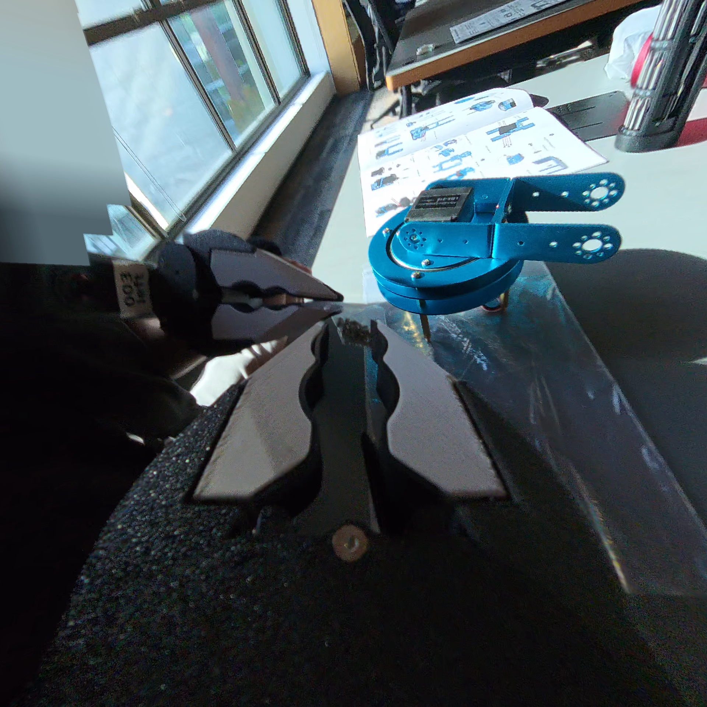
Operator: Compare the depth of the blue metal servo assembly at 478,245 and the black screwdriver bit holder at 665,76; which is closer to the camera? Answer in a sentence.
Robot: The blue metal servo assembly sits closer.
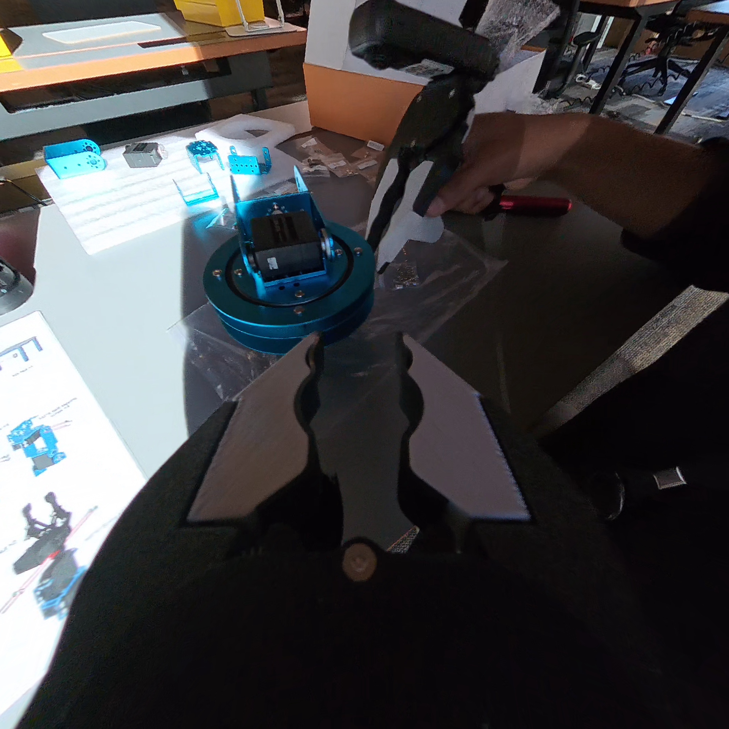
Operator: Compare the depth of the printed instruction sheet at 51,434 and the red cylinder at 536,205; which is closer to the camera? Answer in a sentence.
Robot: The printed instruction sheet sits closer.
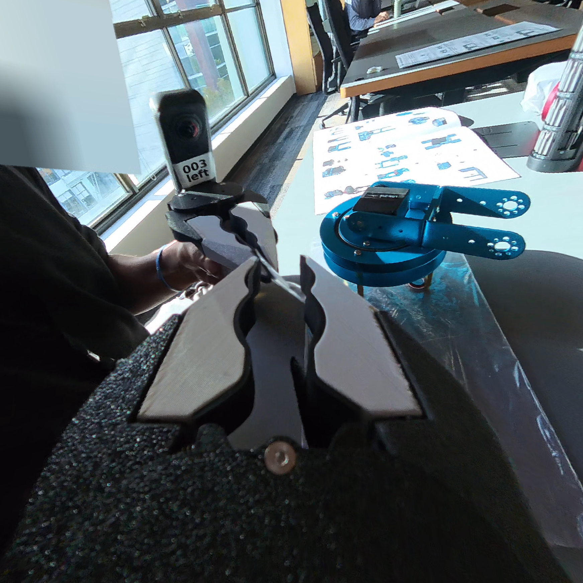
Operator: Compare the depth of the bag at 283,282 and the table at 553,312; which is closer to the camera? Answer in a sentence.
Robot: The bag sits closer.
